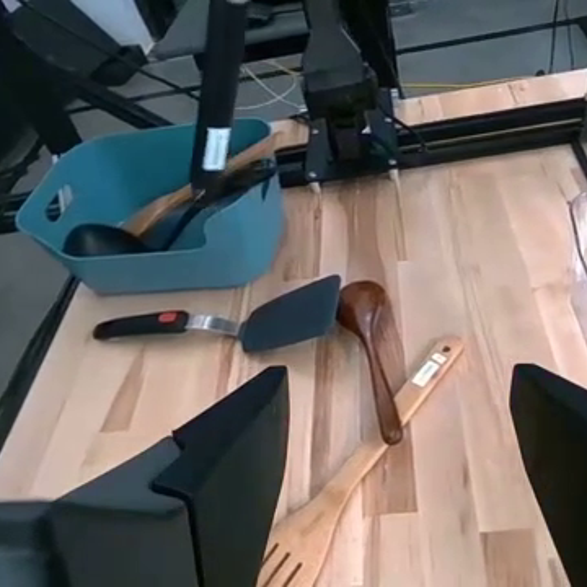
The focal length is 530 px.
Quick one: gripper-relative move to the wooden spatula at [304, 532], all three components, in centimetres?
Answer:
5.3 to the left, 26.0 down and 21.9 forward
For this image, determine the depth of the wooden spoon at [366, 307]. I need it in centimetres. Just the number.
Answer:
54.2
How far to the side of the end effector does the wooden spoon at [366, 307] lie, in centimetres?
Answer:
0.4 to the left
